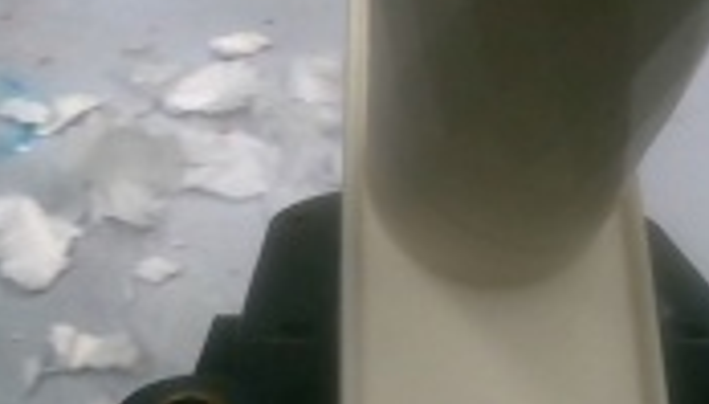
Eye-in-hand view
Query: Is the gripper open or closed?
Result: It isn't clear from this view whether the gripper is open or closed.
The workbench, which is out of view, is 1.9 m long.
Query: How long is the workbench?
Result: The workbench is 1.9 m long.
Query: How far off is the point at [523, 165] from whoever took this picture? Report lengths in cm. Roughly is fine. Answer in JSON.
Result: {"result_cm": 8}
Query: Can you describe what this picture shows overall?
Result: A blurry close-up shows a cream-coloured, flat-faced part with raised edges and a dark, rounded grey shape over its upper portion. Black parts sit on either side of it. On the left, crumpled white scraps and a bit of blue lie scattered on a pale grey surface.
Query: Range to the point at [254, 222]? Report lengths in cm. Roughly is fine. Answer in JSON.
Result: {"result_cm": 28}
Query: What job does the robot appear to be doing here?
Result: Possibly picking up scattered scraps.
